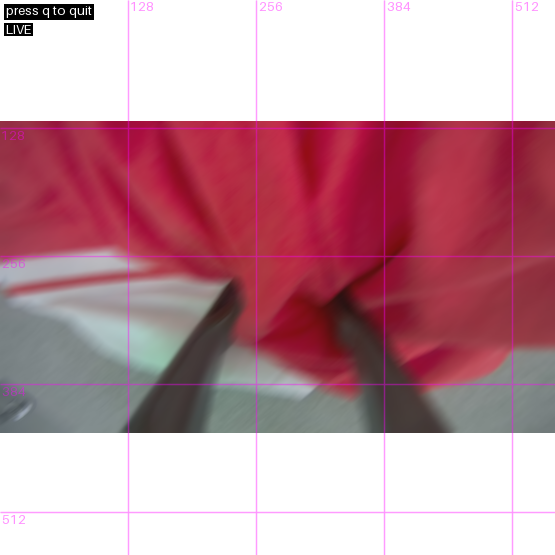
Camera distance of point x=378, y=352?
6.9 cm.
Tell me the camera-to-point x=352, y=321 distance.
8.1 cm.
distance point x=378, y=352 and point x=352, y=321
1.5 cm.
